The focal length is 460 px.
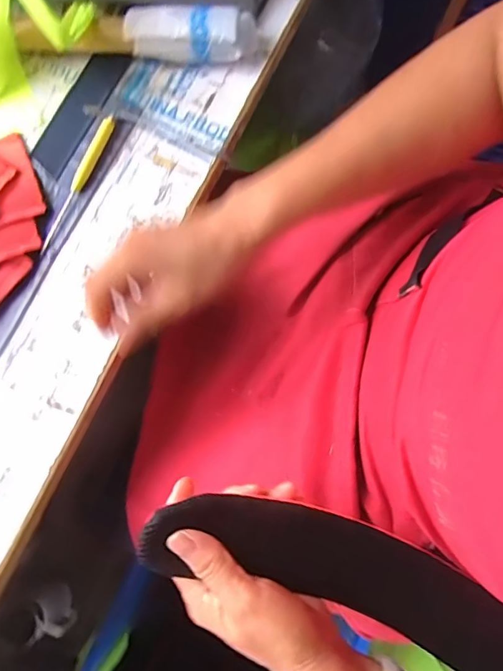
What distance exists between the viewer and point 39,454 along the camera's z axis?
0.397 metres

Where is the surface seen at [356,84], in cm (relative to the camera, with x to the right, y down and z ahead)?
(17.0, -40.6, 73.9)

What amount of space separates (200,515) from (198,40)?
0.407 metres

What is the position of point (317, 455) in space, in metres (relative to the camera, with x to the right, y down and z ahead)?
(0.059, 0.105, 0.400)

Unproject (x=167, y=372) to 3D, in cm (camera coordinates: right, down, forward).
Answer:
(-8.7, 3.9, 48.9)

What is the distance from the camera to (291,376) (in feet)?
1.554

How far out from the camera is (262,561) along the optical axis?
0.300 meters

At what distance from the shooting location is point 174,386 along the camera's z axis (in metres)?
0.486

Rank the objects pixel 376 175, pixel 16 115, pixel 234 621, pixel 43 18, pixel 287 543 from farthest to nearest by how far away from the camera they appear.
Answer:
pixel 16 115, pixel 43 18, pixel 376 175, pixel 287 543, pixel 234 621

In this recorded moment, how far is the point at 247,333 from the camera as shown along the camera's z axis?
0.488 metres

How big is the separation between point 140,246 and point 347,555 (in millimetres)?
253

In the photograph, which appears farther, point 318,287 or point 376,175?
point 318,287

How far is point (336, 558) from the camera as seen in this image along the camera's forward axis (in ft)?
1.027

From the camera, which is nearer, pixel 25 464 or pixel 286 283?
pixel 25 464

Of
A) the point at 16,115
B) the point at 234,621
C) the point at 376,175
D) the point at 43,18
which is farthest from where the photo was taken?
the point at 16,115

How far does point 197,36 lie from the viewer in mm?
426

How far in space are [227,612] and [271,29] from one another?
50.4 centimetres

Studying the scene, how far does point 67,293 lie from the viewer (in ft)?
1.378

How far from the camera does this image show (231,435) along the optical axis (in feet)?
1.553

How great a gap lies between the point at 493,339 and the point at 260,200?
178 millimetres

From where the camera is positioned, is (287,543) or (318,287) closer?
(287,543)

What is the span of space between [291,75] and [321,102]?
2.62 inches

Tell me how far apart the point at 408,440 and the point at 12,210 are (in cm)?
37.9
